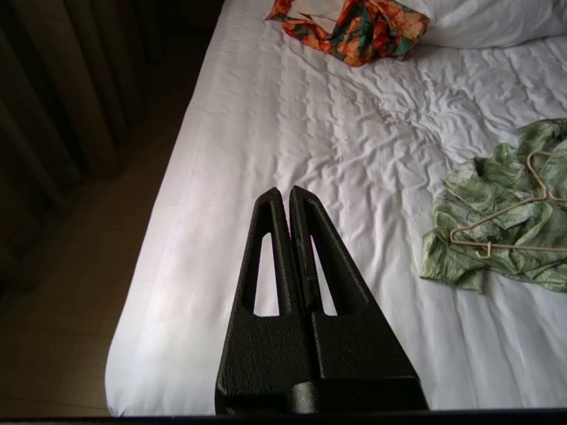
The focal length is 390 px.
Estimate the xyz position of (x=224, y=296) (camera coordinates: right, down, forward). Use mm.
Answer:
(-99, 138, 618)

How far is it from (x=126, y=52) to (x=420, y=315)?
144.9 centimetres

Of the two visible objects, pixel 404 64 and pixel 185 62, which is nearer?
pixel 404 64

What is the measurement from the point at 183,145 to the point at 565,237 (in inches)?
29.47

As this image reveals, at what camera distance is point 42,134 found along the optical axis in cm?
116.2

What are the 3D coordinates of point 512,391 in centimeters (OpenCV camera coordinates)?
(32.6, 25.6, 56.4)

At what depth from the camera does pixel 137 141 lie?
65.95 inches

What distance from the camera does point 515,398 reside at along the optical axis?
557mm

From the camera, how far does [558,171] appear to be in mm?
775

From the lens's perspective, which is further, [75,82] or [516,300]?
[75,82]

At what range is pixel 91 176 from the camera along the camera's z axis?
59.91 inches

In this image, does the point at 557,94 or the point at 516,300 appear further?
the point at 557,94

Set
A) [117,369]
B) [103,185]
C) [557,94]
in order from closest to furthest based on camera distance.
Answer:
[117,369] → [557,94] → [103,185]

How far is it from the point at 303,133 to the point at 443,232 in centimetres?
37.2

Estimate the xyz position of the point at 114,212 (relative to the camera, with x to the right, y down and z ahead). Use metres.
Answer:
(-0.662, -0.001, 1.433)

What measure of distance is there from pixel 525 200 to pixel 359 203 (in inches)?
11.80

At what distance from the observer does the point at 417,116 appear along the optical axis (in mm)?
945

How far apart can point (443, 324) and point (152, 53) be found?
6.245ft

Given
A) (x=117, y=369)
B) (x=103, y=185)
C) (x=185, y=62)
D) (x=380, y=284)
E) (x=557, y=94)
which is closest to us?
(x=117, y=369)

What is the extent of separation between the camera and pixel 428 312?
630mm

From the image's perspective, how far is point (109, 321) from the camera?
116.7cm

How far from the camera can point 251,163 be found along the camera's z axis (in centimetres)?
81.0

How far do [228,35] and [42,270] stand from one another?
1.018 m
